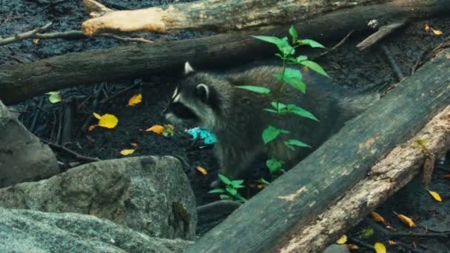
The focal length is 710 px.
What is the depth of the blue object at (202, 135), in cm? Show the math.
Opposite edges: (185, 129), (216, 141)
Physical span ~ 30.2 cm
Span in the image = sqrt((216 - 185)**2 + (141 - 129)**2) = 33 px
Depth = focal length * physical span / span in the image = 710 * 30.2 / 33 = 649.8 cm
